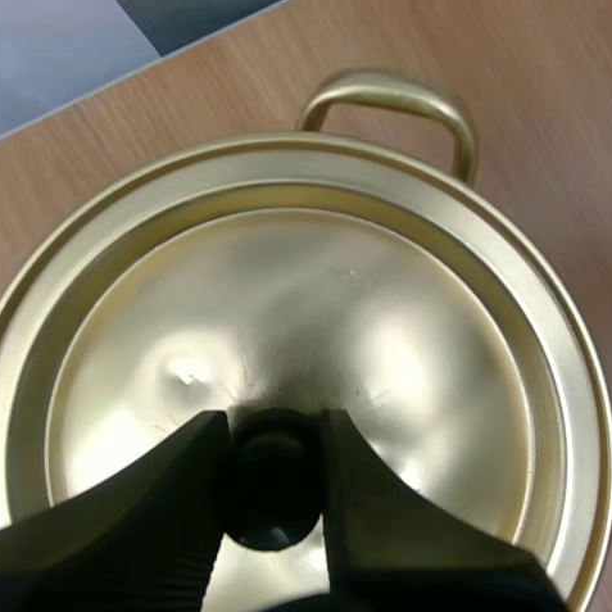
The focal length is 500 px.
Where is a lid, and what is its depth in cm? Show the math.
Position in the image: (307, 271)
Opposite edges: (10, 286), (594, 352)
Size in the image = sqrt((594 - 10)^2 + (352 - 286)^2) = 588 px
Real size ≈ 16.1 cm
Depth = focal length * real size / size in the image = 500 * 16.1 / 588 = 13.7 cm
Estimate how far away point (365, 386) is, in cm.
14.3
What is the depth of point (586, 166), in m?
0.22
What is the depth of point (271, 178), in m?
0.14
